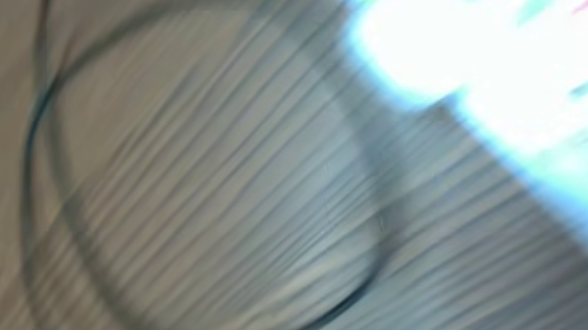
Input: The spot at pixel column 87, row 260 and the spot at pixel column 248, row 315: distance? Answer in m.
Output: 0.111 m.
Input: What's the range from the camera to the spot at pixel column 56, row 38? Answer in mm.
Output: 341 mm.
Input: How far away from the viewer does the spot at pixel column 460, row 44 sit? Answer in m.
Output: 0.222 m.
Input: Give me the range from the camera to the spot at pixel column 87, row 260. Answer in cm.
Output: 33.5 cm.
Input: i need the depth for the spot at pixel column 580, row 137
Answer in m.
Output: 0.237 m.
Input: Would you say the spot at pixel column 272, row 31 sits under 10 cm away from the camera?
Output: No.
